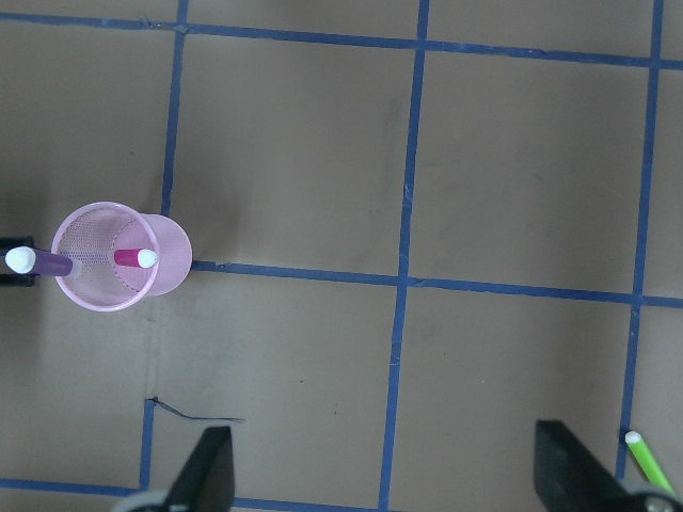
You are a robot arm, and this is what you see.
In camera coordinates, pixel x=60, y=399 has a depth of 50.4 cm.
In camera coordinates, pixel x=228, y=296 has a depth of 50.3 cm.
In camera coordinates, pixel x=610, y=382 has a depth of 50.4 cm.
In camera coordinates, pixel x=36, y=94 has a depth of 50.0 cm.
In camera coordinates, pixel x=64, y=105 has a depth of 50.0 cm.
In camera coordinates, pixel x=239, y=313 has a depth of 50.3 cm.
